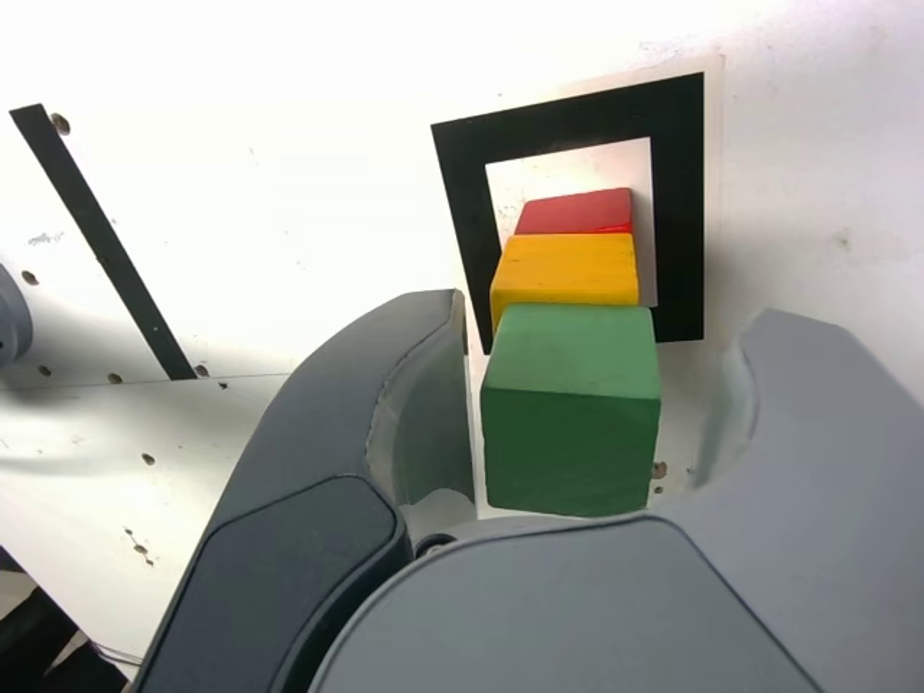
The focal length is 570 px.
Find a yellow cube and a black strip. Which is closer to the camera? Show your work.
Yellow cube: at (556, 267), depth ≈ 16.1 cm
Black strip: at (31, 119), depth ≈ 25.1 cm
Depths: 16.1 < 25.1
Answer: yellow cube
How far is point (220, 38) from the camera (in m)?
0.21
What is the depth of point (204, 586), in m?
0.06
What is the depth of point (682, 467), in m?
0.28
